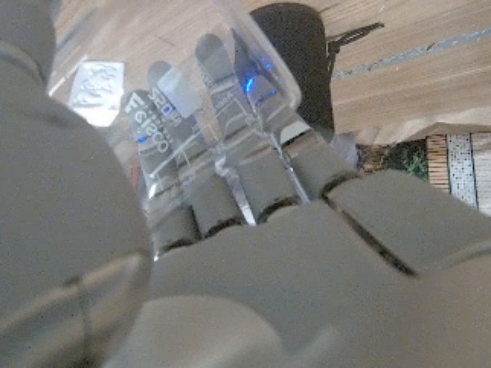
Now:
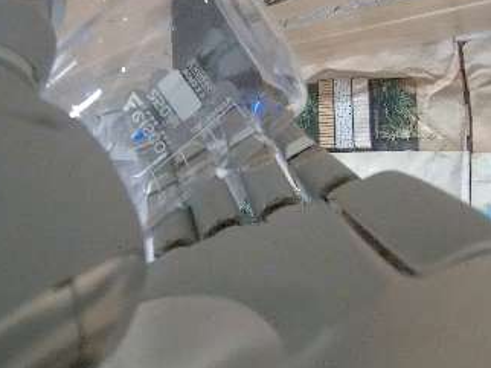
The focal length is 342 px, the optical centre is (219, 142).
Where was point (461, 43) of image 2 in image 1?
out of view
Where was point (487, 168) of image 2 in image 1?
out of view
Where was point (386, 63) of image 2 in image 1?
out of view
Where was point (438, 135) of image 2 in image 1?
out of view
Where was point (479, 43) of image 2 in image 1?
out of view
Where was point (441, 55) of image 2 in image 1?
out of view
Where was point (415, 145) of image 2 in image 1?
out of view
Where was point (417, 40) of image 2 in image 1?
out of view
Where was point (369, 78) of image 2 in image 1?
out of view
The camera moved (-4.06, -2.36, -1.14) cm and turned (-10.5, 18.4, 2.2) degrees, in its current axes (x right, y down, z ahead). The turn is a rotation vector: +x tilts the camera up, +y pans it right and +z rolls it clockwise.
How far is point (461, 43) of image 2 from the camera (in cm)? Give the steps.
In image 1: out of view, so can't triangulate
Estimated depth ≈ 59.3 cm
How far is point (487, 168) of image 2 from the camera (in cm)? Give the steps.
In image 1: out of view, so can't triangulate
Estimated depth ≈ 56.5 cm
